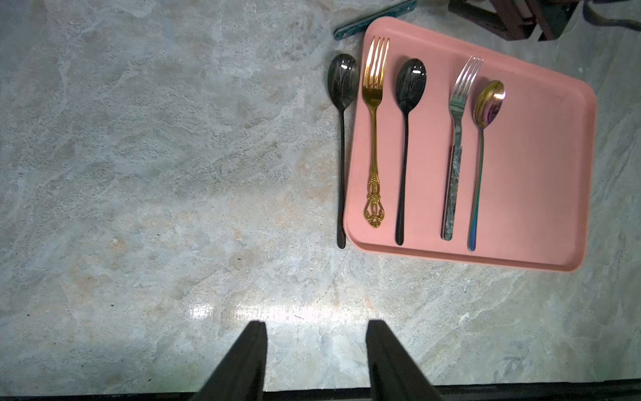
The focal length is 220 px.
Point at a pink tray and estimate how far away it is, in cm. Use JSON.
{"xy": [538, 155], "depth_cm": 33.3}
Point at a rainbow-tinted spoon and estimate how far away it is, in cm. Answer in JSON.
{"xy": [480, 155], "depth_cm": 31.1}
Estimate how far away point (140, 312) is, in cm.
23.1
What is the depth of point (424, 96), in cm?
29.8
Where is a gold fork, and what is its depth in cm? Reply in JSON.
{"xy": [373, 131], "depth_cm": 27.9}
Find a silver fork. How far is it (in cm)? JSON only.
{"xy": [456, 139], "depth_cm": 30.1}
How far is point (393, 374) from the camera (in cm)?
6.5
